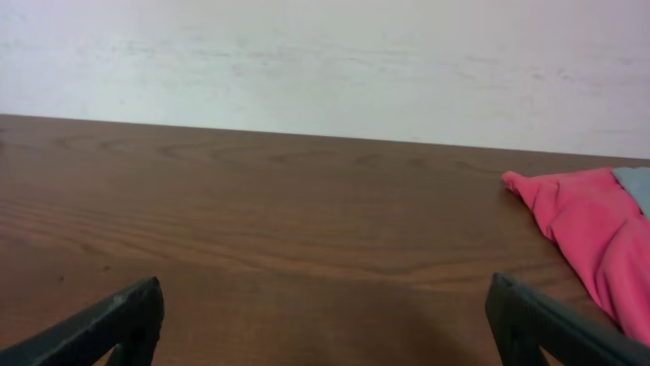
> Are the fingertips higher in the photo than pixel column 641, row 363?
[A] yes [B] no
[A] yes
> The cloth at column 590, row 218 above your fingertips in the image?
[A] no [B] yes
[B] yes
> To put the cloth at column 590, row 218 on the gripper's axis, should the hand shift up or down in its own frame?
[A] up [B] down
[B] down
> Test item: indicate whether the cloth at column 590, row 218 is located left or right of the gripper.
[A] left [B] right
[B] right
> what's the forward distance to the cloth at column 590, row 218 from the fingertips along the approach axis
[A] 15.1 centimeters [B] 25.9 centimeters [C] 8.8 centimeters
[B] 25.9 centimeters
